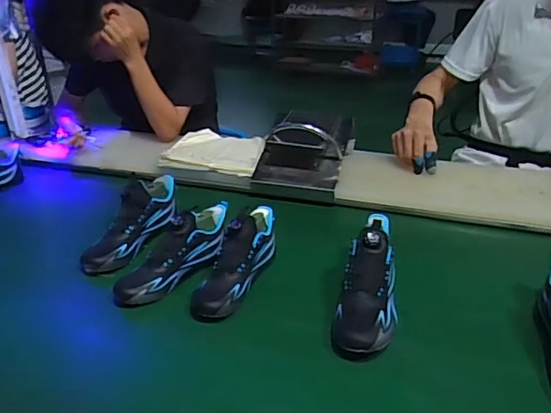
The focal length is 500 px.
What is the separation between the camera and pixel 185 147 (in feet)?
4.704

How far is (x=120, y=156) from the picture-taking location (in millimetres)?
1493

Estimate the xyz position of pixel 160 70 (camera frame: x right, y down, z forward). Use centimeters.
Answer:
(-35.3, -41.9, 155.0)

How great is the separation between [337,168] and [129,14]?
735mm

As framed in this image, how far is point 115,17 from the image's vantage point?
135.2 cm

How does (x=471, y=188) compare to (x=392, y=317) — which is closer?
(x=392, y=317)

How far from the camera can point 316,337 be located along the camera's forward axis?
808mm

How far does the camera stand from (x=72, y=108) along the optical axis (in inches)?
65.22

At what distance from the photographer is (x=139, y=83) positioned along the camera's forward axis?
4.799 ft

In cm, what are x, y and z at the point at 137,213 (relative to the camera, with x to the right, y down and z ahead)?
(-28.8, 1.5, 105.4)

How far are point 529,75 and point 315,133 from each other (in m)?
0.682

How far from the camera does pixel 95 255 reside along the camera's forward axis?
970 millimetres

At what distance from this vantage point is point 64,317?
982mm

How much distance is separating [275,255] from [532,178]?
2.314ft

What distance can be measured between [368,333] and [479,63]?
1089 millimetres

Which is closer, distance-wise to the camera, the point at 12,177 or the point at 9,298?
the point at 9,298

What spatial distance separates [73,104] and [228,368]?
1.228 metres

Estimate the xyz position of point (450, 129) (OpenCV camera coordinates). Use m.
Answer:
(0.650, -0.286, 1.878)

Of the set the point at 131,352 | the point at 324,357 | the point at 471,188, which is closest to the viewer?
the point at 324,357

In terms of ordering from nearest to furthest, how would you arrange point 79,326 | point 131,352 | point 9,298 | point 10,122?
point 131,352
point 79,326
point 9,298
point 10,122

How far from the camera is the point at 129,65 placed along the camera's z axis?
1.422 metres

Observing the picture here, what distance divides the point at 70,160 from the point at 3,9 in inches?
19.00

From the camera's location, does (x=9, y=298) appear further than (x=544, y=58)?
No
